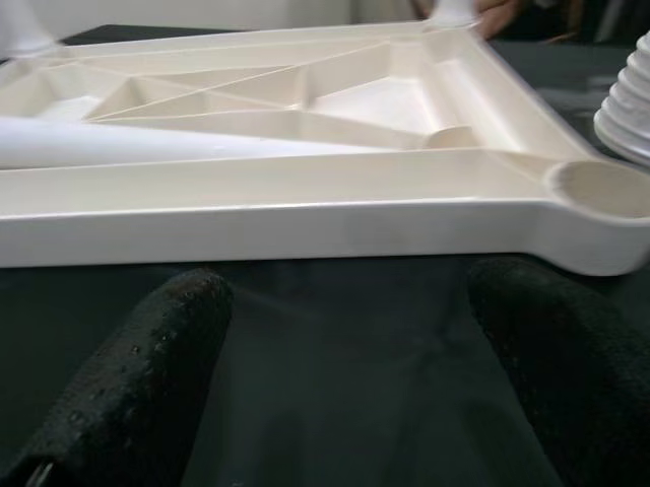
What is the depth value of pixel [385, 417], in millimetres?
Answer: The depth is 160 mm.
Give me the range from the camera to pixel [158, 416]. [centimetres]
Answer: Maybe 6.2 cm.
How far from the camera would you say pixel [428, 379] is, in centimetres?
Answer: Somewhere near 16.9 cm.
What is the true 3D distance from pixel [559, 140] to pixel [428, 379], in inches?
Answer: I'd say 5.4 in.
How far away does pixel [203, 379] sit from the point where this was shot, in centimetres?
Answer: 7.7 cm.
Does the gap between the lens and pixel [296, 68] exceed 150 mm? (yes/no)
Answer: yes
